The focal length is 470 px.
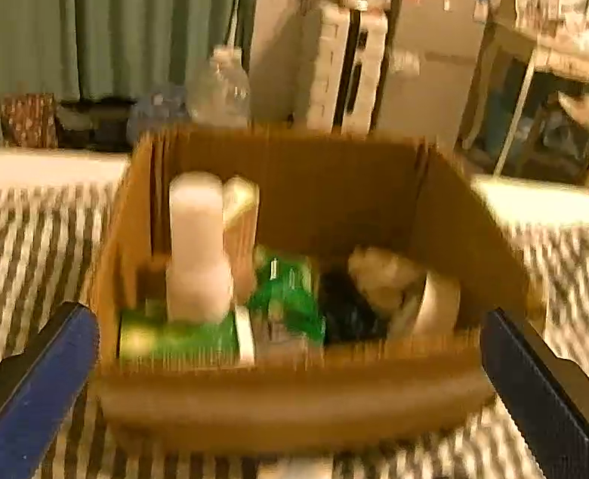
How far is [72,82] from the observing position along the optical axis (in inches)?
77.56

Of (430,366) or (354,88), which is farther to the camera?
(354,88)

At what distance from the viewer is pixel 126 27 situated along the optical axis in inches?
74.53

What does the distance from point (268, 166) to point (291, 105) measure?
184.7 centimetres

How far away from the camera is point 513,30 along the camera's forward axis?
1.739 meters

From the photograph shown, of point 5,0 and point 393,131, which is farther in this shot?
point 393,131

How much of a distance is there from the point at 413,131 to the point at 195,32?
108.7 cm

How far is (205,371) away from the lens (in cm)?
21.6

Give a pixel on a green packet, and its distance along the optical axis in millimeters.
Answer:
(288, 289), 338 millimeters

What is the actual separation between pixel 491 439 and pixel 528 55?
1811 mm

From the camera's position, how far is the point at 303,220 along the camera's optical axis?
450mm

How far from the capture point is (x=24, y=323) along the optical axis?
367 millimetres

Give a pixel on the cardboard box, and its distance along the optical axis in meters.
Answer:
(307,399), 0.244 meters

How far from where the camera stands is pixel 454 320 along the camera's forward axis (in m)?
0.334

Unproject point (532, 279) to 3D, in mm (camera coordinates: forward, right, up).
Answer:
(276, 156, -30)

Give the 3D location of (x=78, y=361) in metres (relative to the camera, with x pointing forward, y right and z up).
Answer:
(0.095, -0.048, -0.029)

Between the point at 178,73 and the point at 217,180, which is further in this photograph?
the point at 178,73

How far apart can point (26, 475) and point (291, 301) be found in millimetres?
269

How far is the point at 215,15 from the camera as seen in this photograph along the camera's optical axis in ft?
6.312
